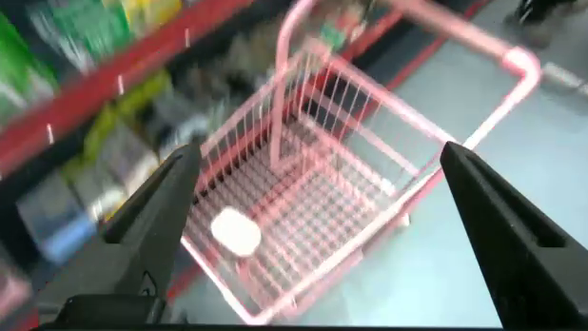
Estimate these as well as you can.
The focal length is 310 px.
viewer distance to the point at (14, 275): 0.775 m
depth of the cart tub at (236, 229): 0.621 m
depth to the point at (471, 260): 1.238 m
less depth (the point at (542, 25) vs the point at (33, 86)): the point at (33, 86)
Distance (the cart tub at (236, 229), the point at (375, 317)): 0.842 m
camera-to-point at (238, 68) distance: 1.007 m
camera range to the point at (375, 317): 1.188 m
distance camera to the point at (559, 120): 1.479 m
